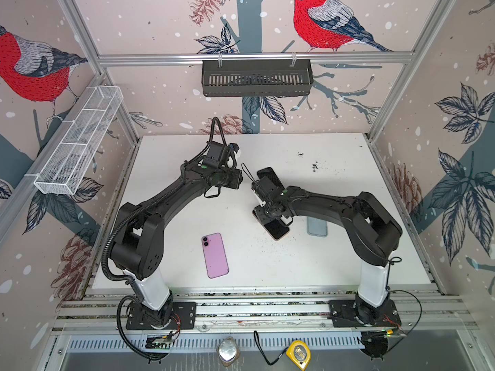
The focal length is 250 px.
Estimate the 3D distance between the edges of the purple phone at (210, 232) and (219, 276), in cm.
15.2
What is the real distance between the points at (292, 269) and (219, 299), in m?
0.259
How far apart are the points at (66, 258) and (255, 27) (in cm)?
101.0
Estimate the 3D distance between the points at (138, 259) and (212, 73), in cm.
71.8
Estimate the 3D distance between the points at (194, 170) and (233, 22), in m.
0.572
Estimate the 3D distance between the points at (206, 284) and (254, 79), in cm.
80.9
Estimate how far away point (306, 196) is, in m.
0.639
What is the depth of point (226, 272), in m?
0.830
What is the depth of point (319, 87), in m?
1.076
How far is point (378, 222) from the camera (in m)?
0.533
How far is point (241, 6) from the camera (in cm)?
84.0
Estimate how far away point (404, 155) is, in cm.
108.9
